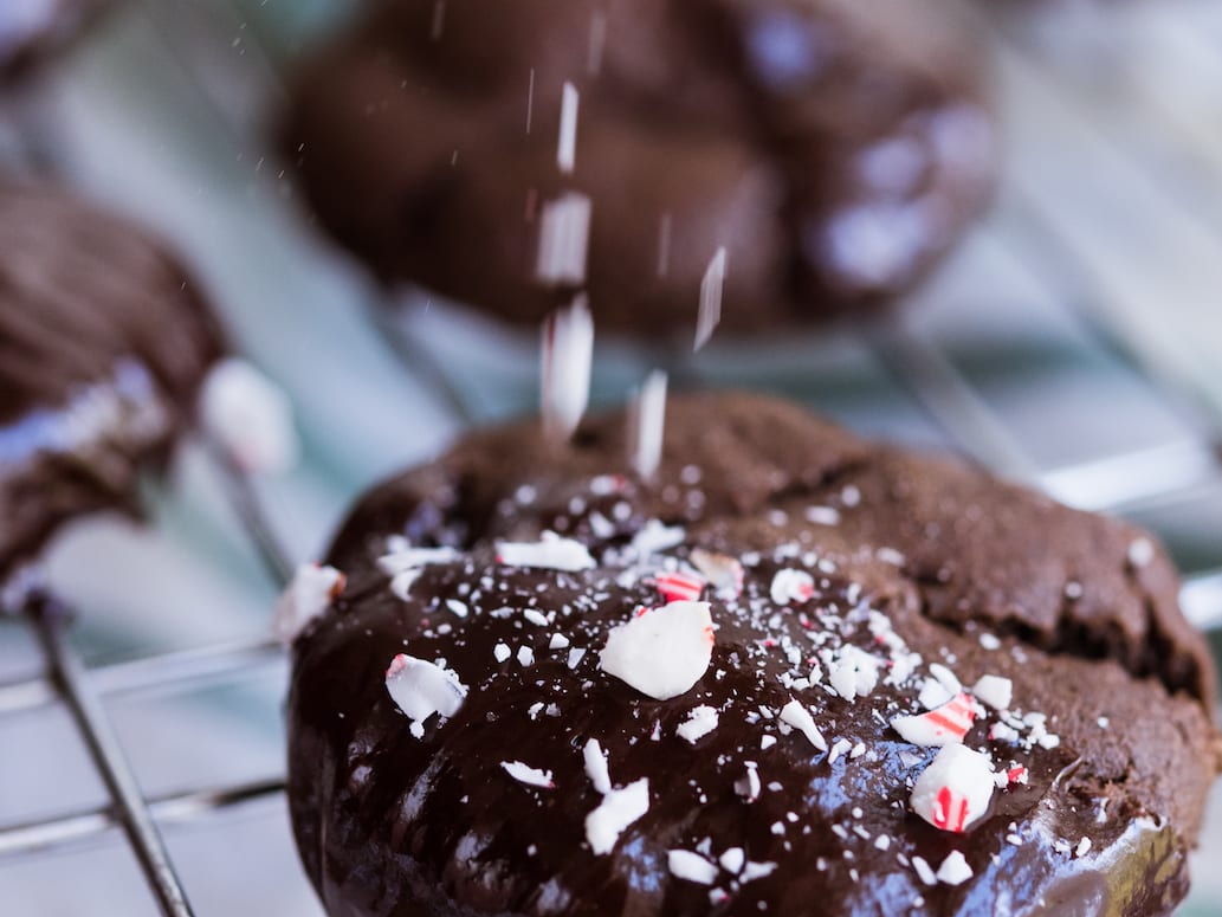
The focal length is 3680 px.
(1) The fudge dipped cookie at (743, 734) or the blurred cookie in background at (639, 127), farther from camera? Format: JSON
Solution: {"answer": "blurred cookie in background"}
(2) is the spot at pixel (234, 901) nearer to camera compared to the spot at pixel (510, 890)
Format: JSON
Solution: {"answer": false}
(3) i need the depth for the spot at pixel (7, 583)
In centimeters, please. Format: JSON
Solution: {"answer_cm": 29}
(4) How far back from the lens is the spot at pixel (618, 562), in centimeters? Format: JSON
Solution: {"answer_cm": 26}
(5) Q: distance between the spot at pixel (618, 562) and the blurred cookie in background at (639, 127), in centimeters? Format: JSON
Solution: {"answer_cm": 8}
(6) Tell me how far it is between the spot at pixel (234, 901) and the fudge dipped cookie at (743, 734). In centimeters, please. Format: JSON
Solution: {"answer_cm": 6}
